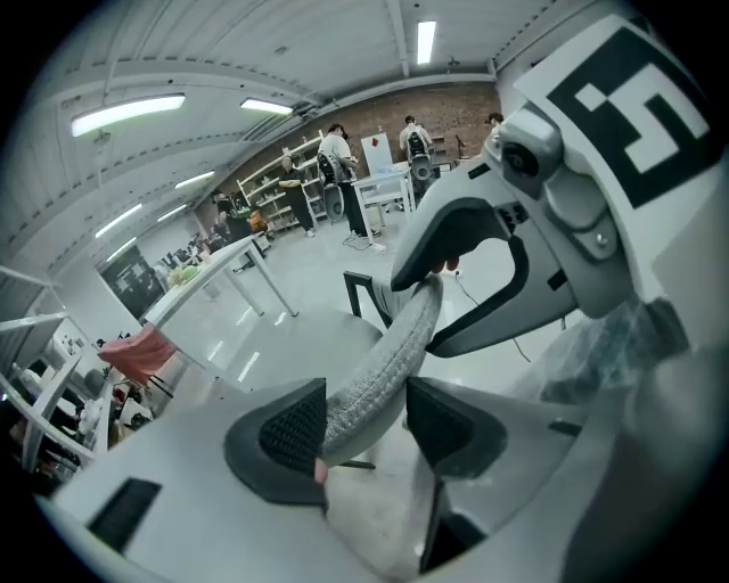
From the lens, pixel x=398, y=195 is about 165.3 cm away.
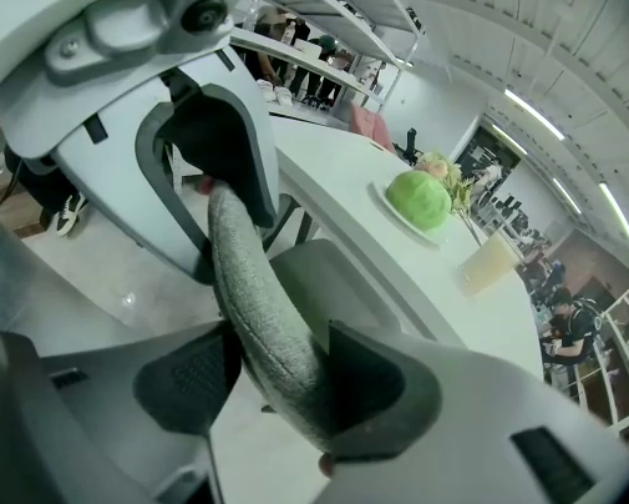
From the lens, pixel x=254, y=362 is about 7.7 cm away.
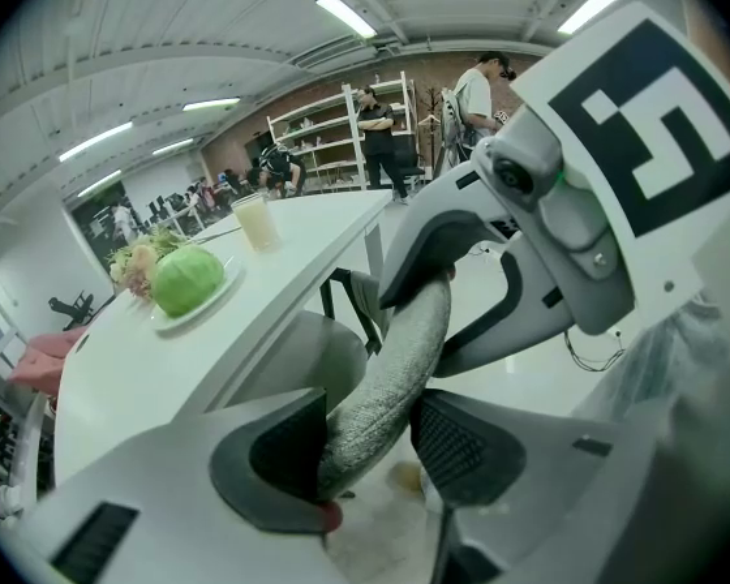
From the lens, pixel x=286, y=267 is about 23.9 cm away.
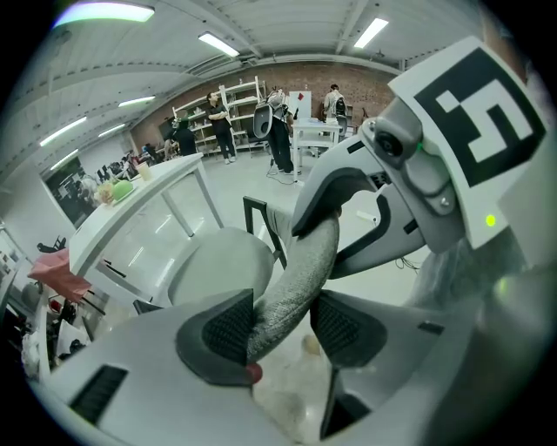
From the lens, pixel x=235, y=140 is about 367.4 cm away.
